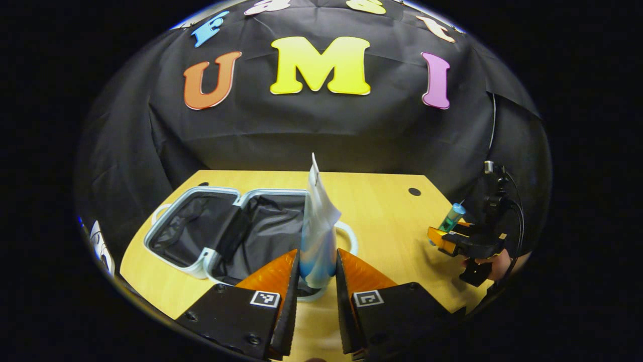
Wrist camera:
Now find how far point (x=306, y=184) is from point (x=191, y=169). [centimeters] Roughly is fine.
62 cm

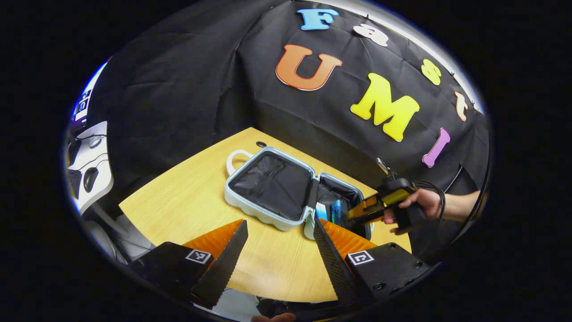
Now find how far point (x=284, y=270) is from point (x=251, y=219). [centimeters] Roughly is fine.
17 cm

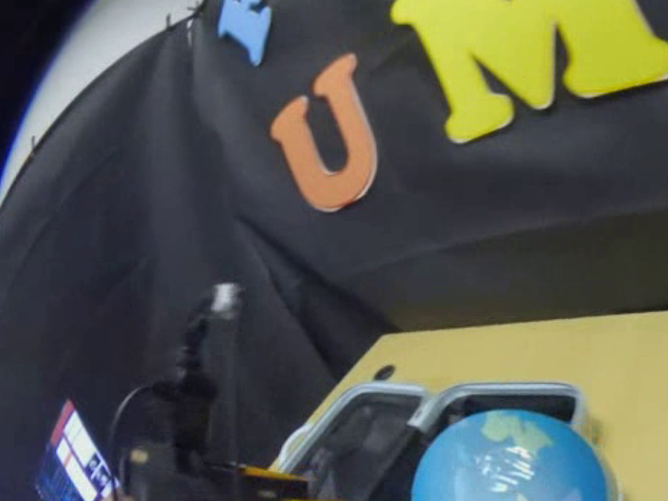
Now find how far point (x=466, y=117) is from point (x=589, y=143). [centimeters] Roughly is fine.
19 cm

